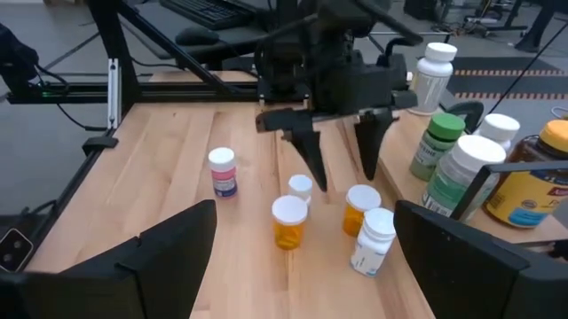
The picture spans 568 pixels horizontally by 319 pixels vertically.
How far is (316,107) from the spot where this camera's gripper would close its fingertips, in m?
0.226

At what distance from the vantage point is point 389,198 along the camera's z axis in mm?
474

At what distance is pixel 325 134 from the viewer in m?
0.612

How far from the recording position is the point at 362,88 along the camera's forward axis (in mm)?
275

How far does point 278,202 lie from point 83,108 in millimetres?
601

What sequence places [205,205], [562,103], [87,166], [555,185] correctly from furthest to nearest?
[562,103], [87,166], [555,185], [205,205]

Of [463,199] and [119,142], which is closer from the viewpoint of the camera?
[463,199]

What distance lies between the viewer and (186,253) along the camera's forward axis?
0.264 feet

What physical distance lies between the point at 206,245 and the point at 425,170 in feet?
1.384

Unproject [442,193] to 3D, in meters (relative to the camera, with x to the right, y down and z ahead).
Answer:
(0.196, 0.039, 0.350)

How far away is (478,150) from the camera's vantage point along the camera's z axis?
0.319 m

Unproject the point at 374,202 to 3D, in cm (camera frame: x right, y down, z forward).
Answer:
(12.2, 5.4, 38.2)

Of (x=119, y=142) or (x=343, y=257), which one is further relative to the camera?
(x=119, y=142)

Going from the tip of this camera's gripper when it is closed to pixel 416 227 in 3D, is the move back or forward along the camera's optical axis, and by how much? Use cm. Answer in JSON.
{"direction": "back", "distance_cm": 1.7}

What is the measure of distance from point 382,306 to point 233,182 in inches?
10.43

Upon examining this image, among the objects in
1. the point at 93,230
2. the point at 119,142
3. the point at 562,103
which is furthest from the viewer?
the point at 562,103

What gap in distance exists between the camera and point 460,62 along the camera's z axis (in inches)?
124.79

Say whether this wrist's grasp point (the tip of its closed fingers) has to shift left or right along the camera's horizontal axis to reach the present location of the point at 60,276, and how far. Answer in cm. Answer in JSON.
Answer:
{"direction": "left", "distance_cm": 4.2}

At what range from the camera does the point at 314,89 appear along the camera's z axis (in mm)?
317

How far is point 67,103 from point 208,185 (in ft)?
1.553

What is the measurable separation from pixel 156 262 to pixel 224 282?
12.82 inches

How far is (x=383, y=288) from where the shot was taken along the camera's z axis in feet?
1.183

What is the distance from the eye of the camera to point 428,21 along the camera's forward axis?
425.3 cm

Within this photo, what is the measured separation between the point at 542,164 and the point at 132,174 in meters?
0.558

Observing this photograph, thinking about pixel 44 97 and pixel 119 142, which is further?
pixel 44 97

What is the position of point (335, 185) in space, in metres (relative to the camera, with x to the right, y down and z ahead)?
(0.091, 0.041, 0.497)

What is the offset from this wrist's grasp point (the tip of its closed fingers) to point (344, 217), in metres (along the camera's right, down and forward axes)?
(0.080, 0.062, 0.306)
